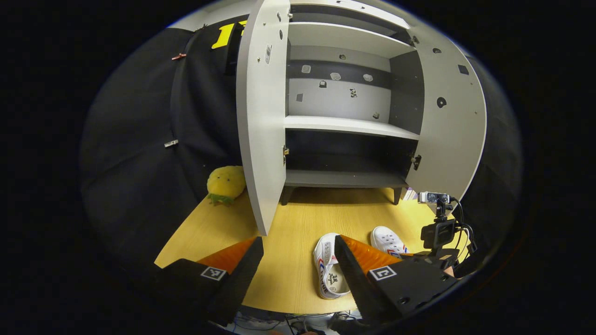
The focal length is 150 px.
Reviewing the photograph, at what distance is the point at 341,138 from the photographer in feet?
2.17

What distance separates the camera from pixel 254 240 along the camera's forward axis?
5.31 inches

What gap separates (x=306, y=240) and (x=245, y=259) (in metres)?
0.32

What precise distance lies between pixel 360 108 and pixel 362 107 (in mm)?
15

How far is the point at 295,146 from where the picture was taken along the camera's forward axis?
71.0 cm

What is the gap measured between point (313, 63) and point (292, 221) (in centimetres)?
75.4

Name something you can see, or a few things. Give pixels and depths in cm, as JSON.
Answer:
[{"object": "yellow plush toy", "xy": [226, 184], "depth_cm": 49.9}]

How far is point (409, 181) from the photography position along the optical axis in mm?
422

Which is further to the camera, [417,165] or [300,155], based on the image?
[300,155]

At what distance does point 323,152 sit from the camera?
0.70m

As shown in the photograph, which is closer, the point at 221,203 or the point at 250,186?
the point at 250,186

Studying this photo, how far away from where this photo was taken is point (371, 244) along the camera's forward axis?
13.04 inches

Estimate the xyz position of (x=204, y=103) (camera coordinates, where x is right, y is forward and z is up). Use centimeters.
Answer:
(-54.5, 66.1, 43.5)

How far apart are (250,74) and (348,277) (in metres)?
0.26

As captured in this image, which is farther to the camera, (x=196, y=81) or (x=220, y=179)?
(x=196, y=81)

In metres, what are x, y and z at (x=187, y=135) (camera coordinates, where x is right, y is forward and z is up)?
(-0.678, 0.711, 0.232)

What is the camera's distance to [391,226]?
39.9cm

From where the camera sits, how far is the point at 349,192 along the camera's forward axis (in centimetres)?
59.6
